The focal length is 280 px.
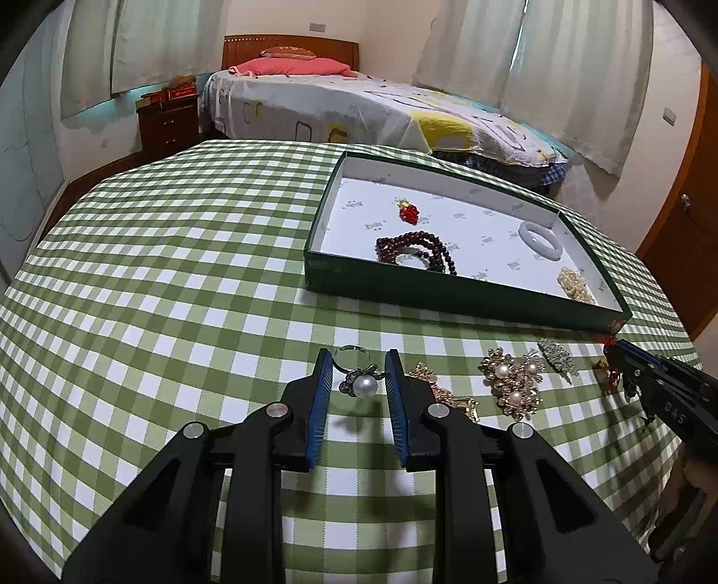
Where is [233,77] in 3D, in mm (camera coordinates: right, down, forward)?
(-818, -1380, 1262)

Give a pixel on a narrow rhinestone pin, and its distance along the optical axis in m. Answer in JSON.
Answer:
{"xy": [558, 356], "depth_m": 0.171}

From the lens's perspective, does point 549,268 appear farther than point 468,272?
Yes

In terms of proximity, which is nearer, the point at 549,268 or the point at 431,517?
the point at 431,517

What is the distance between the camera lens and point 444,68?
148.3cm

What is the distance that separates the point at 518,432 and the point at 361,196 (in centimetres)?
27.9

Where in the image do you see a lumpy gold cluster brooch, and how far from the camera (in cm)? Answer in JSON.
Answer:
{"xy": [514, 382], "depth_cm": 14.7}

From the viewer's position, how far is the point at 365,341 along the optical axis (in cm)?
16.9

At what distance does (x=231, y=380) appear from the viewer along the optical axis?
0.136 meters

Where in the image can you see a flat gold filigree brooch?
(442, 395)

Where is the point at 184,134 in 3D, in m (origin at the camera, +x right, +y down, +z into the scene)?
(-1.236, -1.096, 1.440)

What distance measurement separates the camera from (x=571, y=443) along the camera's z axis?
0.413 feet

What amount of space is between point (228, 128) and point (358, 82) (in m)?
0.788

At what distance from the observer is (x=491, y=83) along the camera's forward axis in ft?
4.211

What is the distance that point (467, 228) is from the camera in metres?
0.286

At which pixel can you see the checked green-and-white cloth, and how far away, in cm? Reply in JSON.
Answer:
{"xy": [180, 279], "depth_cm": 17.8}

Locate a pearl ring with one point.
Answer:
(359, 378)

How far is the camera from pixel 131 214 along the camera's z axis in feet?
0.749

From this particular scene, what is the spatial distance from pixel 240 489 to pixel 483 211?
37.4 centimetres

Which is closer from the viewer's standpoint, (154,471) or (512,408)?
(154,471)

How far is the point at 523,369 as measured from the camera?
0.151 meters

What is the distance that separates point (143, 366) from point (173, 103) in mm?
2024
